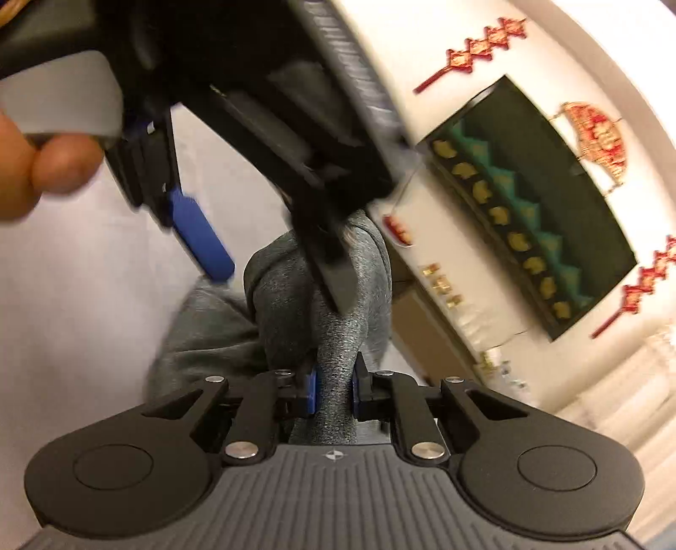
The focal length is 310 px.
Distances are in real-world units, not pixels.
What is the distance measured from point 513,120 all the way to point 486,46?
1.958 feet

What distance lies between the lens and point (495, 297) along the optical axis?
1673mm

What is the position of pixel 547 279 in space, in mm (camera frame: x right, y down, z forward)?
(1144, -39, 1490)

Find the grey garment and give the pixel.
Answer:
(330, 339)

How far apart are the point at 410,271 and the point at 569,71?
1.802 meters

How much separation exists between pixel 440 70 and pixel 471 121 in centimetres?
42.1

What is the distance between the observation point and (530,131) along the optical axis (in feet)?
4.536

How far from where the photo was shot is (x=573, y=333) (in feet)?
5.142

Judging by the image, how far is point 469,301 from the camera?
1715 mm

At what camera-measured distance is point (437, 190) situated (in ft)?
5.445

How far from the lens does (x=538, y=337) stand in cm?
163.6

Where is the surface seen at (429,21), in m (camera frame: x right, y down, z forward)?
(0.569, -1.714, 1.456)

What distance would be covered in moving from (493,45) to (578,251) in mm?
1394

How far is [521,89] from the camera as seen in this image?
4.460 ft

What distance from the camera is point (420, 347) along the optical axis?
1.466 metres
